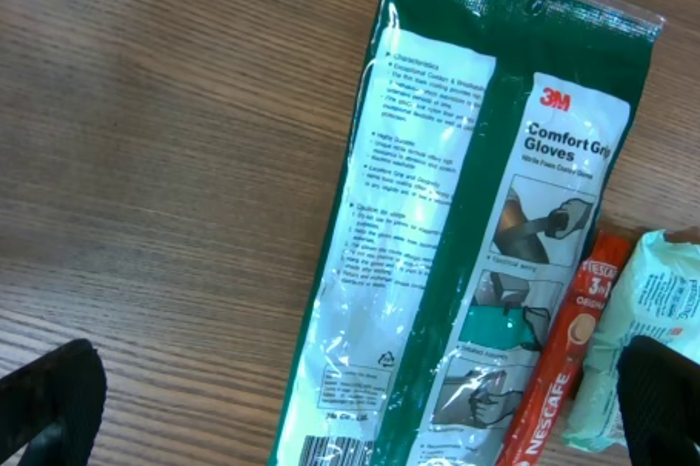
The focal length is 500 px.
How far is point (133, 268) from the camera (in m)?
0.233
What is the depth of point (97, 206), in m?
0.226
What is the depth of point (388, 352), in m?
0.242
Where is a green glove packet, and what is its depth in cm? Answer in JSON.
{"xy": [488, 220], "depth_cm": 23.4}
